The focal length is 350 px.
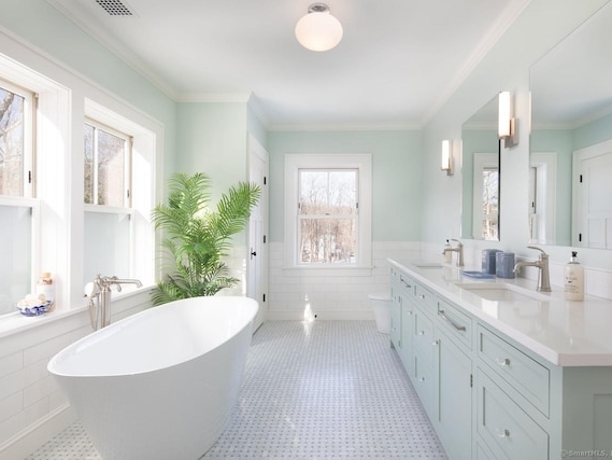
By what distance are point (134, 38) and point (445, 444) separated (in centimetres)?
330

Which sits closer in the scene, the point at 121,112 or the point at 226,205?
the point at 121,112

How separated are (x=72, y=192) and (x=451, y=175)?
10.5 ft

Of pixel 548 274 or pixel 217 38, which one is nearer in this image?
pixel 548 274

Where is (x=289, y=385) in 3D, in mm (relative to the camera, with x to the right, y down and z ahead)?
(-127, 1223, 2729)

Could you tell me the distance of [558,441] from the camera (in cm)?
89

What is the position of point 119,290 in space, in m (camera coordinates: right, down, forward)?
(-1.22, 0.40, 2.27)

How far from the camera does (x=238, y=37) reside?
252cm

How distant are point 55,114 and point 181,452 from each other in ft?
6.98

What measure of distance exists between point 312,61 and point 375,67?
1.81 feet

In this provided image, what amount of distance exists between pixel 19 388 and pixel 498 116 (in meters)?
3.28

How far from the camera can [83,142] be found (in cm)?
234

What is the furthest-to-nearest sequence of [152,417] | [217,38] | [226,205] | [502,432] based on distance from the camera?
1. [226,205]
2. [217,38]
3. [152,417]
4. [502,432]

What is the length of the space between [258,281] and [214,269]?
1033mm

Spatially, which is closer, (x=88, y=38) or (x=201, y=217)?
(x=88, y=38)

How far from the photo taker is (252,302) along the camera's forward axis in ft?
8.99

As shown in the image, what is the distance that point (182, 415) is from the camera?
1622 millimetres

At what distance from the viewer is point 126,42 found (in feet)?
8.61

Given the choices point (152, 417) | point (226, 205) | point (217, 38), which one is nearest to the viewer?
point (152, 417)

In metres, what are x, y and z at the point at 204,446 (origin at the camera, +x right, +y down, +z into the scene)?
(-0.55, 1.17, 1.87)

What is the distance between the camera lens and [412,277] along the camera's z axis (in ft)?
8.27

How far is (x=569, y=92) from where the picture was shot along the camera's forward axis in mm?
1662

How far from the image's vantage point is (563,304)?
1386 mm
